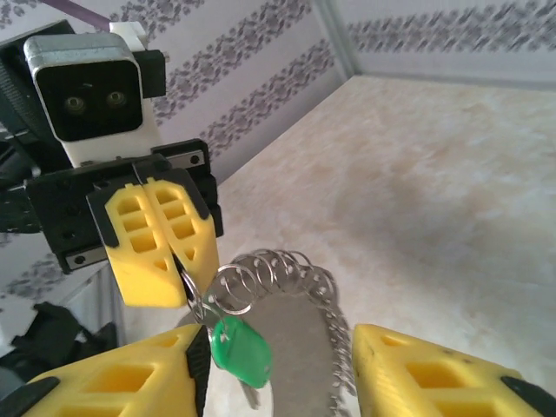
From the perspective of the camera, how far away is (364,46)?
0.777 metres

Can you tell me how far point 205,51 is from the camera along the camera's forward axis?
2.308 ft

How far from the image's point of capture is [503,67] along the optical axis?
536 millimetres

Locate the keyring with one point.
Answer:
(241, 351)

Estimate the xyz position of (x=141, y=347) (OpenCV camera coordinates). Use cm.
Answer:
(-3.1, 3.0, 7.6)

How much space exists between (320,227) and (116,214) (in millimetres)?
376

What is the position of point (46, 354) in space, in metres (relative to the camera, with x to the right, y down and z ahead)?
(-0.291, 0.179, 0.425)

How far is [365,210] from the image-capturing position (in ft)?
1.590

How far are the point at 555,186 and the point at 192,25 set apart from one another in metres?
0.659

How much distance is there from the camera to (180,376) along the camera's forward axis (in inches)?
2.78

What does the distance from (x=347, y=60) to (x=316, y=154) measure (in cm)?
33.2

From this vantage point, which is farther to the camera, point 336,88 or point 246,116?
point 336,88

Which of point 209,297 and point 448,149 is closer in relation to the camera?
point 209,297

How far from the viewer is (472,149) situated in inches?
18.19

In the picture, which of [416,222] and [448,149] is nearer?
[416,222]

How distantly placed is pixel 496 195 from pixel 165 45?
62.8cm

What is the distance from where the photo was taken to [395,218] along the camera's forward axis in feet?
1.463

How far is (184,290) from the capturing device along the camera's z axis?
148 millimetres
